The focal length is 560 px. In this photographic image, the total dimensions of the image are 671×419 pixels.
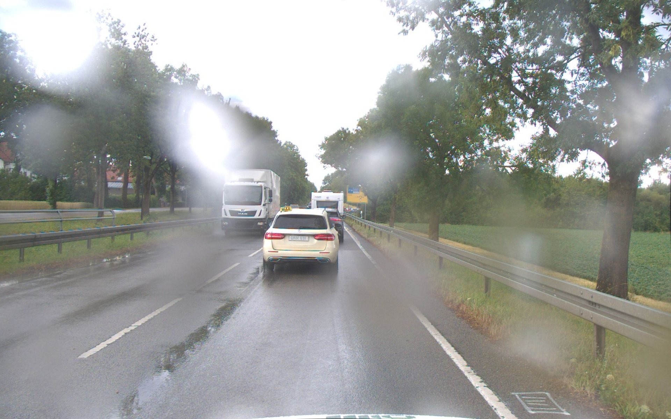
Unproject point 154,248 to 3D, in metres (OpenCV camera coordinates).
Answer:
(-6.98, 1.52, 21.15)

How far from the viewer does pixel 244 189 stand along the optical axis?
32.4m

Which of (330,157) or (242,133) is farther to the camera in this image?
(330,157)

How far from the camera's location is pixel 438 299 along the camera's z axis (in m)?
9.61

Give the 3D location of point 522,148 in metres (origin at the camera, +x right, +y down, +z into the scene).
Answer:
(9.32, -2.83, 28.93)

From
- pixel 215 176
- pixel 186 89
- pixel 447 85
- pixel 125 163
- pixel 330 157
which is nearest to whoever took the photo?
pixel 447 85

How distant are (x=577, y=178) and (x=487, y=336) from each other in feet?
35.7

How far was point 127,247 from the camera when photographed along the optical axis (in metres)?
19.5

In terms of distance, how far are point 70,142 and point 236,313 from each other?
3109 centimetres

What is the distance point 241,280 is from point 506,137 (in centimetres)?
2144

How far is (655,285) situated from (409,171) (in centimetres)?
1202

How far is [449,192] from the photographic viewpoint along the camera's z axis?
89.9ft

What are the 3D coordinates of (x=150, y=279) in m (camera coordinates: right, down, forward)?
(-3.91, 1.44, 11.59)

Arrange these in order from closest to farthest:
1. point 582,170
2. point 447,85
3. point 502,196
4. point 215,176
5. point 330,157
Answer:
1. point 582,170
2. point 447,85
3. point 502,196
4. point 215,176
5. point 330,157

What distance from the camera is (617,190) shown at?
11.8 m

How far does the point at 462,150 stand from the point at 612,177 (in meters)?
14.5

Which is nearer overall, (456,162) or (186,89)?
(456,162)

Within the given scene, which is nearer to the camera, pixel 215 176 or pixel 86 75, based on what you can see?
pixel 86 75

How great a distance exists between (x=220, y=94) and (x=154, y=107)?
11.4 meters

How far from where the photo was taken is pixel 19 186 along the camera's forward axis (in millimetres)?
79296

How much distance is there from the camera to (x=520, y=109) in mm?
12912

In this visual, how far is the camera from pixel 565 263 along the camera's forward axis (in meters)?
29.4

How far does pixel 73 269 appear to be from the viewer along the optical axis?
48.0ft
